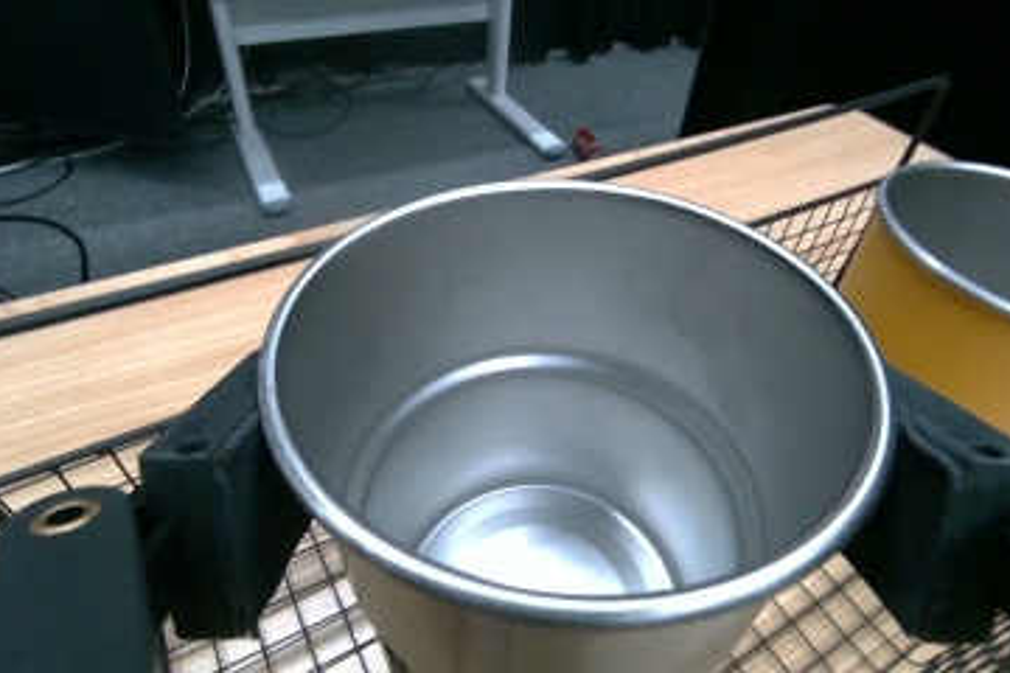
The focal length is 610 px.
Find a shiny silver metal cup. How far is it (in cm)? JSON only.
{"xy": [573, 450], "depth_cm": 12.3}
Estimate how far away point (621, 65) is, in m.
2.118
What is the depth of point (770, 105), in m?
1.330
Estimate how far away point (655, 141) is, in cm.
175.5
